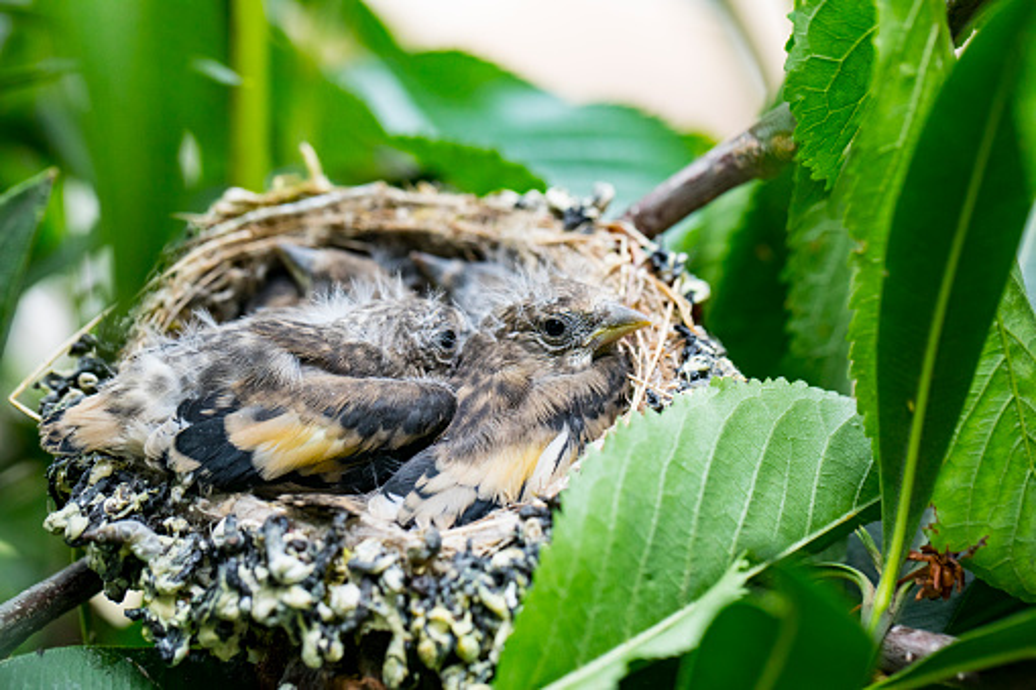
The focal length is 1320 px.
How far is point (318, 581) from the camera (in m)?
0.16
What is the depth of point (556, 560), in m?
0.15
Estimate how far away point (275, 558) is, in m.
0.16
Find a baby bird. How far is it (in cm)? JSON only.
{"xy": [277, 389], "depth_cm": 19.4}
